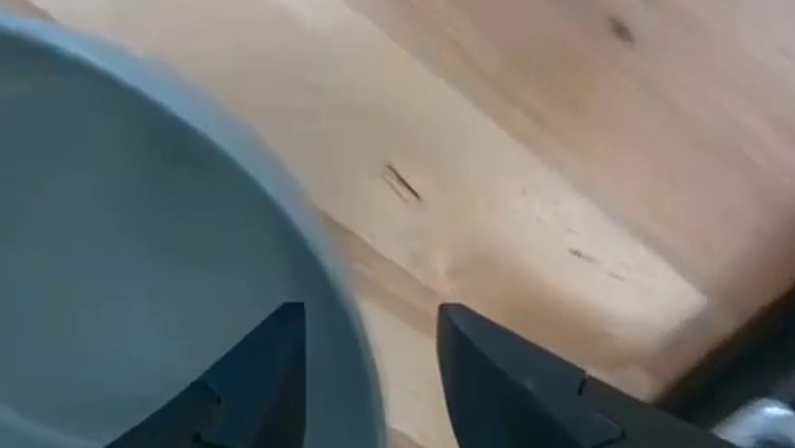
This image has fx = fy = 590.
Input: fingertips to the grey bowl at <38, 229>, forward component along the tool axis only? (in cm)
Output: 4.9 cm
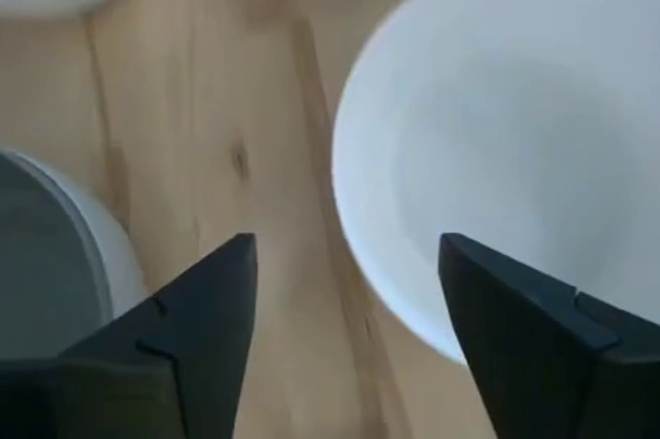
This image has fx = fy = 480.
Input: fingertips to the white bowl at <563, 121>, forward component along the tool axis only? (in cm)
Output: 12.5 cm
